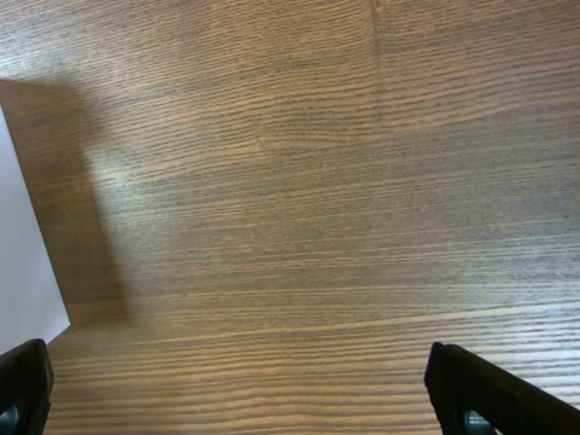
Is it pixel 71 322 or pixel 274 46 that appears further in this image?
pixel 71 322

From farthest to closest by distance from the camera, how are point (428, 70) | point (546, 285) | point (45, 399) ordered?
point (546, 285) → point (428, 70) → point (45, 399)

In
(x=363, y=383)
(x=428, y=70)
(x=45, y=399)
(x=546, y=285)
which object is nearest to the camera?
(x=45, y=399)

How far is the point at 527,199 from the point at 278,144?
0.151m

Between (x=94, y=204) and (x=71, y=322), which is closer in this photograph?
(x=94, y=204)

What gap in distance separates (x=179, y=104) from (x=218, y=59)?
37mm

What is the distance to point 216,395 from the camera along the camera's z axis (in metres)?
0.294

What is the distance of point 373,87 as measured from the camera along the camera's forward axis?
23.5 centimetres

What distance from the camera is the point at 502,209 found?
248mm

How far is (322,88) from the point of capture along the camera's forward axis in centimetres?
23.7

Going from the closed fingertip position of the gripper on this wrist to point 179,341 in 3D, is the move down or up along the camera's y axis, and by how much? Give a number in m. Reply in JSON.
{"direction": "down", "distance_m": 0.058}

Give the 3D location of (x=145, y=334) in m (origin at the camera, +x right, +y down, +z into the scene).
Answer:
(-0.109, 0.088, 0.286)

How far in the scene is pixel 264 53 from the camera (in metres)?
0.234

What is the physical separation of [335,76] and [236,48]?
6.2 cm

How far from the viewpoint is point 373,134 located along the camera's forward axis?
242mm

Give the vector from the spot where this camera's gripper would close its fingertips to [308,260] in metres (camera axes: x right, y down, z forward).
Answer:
(0.022, -0.006, 0.169)

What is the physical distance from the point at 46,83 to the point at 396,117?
0.749 ft

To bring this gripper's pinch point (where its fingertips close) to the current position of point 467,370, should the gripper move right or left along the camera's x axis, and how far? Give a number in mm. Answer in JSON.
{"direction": "right", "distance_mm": 46}

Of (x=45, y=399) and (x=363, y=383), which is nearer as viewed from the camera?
(x=45, y=399)

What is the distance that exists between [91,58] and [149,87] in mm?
43

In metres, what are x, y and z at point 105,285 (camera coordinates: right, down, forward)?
(-0.137, 0.051, 0.279)

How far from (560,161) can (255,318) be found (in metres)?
0.209

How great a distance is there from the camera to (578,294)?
0.257 meters

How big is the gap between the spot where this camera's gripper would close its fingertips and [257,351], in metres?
0.198

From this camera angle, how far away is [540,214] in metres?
0.247

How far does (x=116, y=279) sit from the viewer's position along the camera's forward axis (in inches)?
10.91

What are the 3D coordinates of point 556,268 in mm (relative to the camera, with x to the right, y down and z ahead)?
(161, 31, 254)
